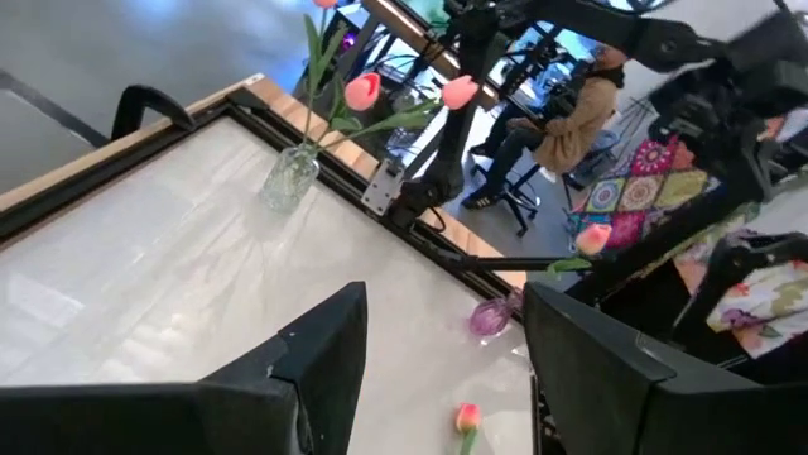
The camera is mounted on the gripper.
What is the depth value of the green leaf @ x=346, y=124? Looking through the camera, the green leaf @ x=346, y=124 is about 46.9 cm away.
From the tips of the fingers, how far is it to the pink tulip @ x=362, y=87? From the fingertips, the distance to the pink tulip @ x=362, y=87 comes to 33.6 cm.
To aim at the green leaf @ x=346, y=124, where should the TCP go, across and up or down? The horizontal and vertical correction to target the green leaf @ x=346, y=124 is 8.2 cm to the left and 1.1 cm up.
